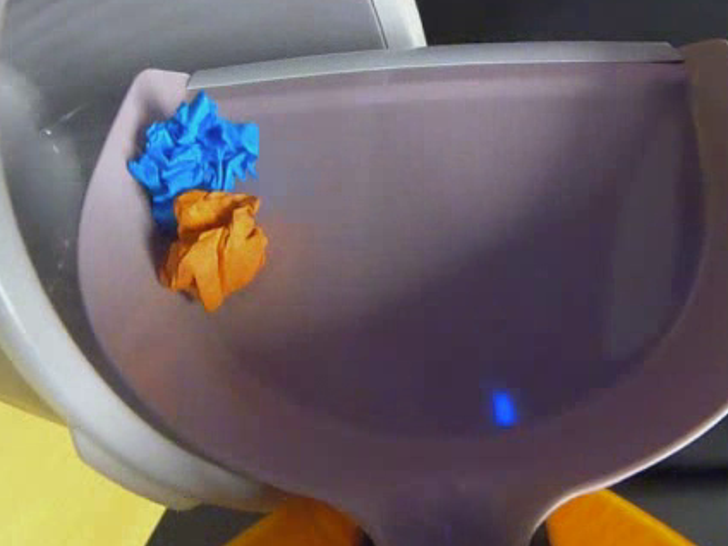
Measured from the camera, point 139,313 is 14.4 cm away.
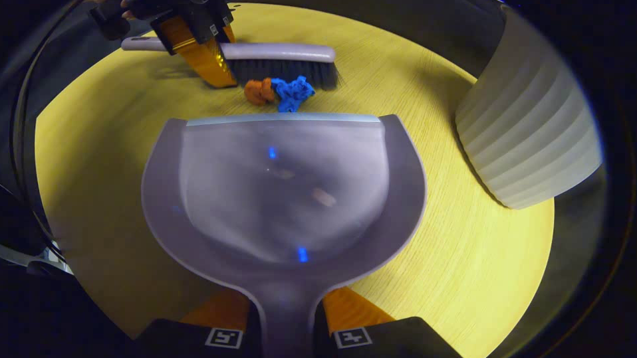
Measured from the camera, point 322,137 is 17.1 cm away.
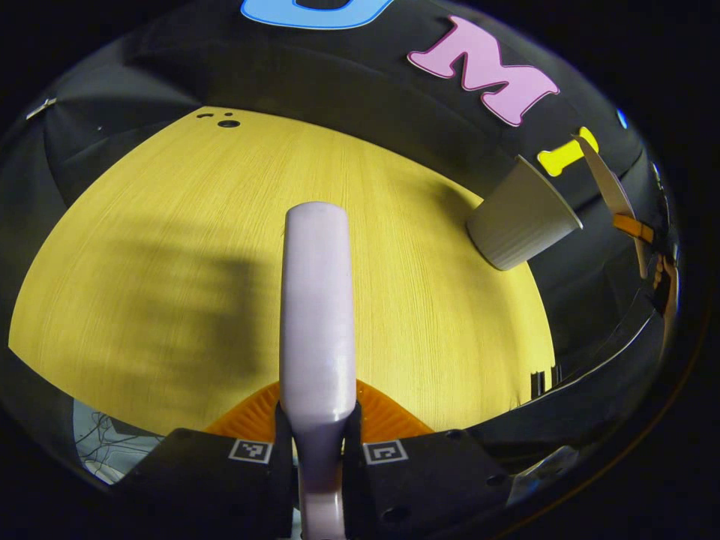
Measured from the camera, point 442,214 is 50.2 cm away.
